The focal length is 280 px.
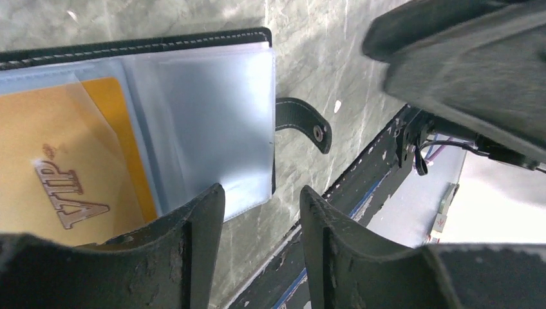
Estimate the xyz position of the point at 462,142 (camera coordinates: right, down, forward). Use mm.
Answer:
(262, -19, 379)

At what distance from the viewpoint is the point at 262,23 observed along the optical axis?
0.482 ft

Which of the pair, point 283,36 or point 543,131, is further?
point 283,36

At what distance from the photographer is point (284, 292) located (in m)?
0.263

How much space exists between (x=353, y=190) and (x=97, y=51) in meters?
0.259

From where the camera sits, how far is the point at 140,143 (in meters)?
0.113

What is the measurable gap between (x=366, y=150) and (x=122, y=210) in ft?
0.788

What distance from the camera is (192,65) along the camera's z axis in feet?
0.391

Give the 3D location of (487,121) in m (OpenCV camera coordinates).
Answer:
(0.062, -0.010, 0.079)

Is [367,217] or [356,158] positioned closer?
[356,158]

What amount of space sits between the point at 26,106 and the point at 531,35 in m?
0.135

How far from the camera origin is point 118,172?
0.108m

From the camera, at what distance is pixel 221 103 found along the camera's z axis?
13.4cm

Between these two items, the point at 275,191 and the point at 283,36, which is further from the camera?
the point at 275,191

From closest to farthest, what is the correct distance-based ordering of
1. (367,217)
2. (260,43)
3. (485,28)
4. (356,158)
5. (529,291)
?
(529,291) → (485,28) → (260,43) → (356,158) → (367,217)

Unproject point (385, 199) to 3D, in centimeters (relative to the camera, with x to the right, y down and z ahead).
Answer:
(15.1, 5.8, 36.9)

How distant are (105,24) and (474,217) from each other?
0.901 m

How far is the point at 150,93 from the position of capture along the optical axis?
0.112m

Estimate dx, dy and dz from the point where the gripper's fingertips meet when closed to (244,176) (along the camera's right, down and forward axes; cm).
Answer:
(-1.0, -0.6, 1.5)

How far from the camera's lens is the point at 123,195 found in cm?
11.2

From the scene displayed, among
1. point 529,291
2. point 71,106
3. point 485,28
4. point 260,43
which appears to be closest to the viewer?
point 529,291

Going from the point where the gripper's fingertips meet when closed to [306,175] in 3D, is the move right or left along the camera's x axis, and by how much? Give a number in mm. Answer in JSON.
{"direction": "right", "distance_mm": 34}

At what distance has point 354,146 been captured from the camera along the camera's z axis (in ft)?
0.878

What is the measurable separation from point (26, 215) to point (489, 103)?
14.5cm

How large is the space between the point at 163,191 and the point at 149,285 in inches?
2.85

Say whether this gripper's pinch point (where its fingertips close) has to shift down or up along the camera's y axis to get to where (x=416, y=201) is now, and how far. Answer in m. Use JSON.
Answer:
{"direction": "down", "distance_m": 0.066}

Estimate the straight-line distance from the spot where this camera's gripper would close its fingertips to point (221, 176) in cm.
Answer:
2.3
